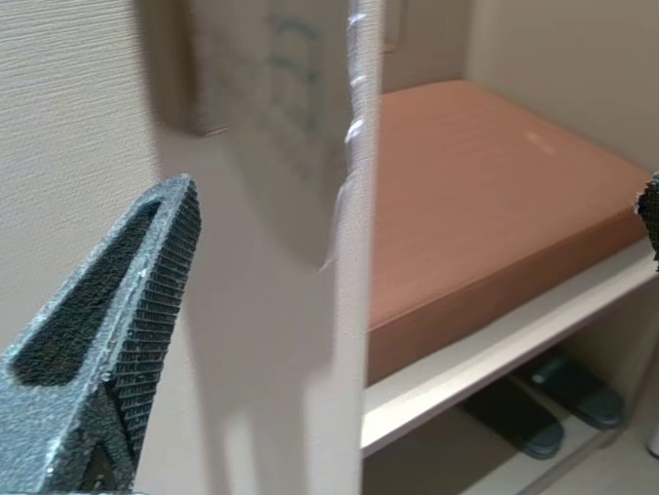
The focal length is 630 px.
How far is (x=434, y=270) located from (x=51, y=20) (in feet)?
1.671

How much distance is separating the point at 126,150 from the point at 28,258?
49 millimetres

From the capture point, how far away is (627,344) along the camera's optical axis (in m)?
0.992

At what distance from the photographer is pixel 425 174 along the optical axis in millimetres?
810

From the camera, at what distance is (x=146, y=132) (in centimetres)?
22.4

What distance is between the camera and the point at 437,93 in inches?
40.75

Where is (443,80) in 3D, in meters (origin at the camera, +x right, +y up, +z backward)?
(0.202, 0.294, -1.092)

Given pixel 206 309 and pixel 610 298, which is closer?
pixel 206 309

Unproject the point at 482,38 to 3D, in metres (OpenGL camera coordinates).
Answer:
(0.260, 0.354, -1.043)

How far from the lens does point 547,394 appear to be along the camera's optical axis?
1.049m

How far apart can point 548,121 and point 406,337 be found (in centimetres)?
52.2

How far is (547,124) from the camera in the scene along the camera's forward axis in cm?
95.5

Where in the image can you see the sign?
[290, 111]

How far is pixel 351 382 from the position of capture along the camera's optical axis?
375 mm

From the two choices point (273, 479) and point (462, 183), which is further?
point (462, 183)

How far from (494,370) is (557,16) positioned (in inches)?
21.77

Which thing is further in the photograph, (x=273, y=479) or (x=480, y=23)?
(x=480, y=23)

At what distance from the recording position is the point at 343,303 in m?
0.336
